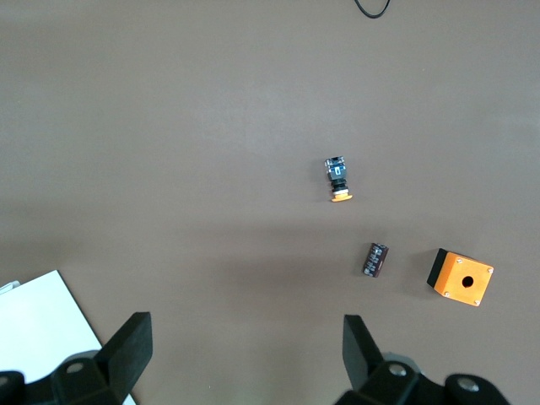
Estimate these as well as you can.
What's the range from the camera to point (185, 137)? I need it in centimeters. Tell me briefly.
The distance from the camera to point (185, 137) is 62.3 cm.

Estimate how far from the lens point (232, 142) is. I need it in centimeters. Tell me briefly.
From the lens, point (232, 142) is about 62.2 cm away.

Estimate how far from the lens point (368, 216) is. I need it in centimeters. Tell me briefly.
The distance from the camera to point (368, 216) is 63.6 cm.

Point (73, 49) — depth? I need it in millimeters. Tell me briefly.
From the viewpoint of this photo, point (73, 49) is 605 mm away.

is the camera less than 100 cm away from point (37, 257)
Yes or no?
Yes.

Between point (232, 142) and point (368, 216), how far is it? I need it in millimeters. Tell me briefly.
In the real scene, point (368, 216) and point (232, 142) are separated by 299 mm, point to point.

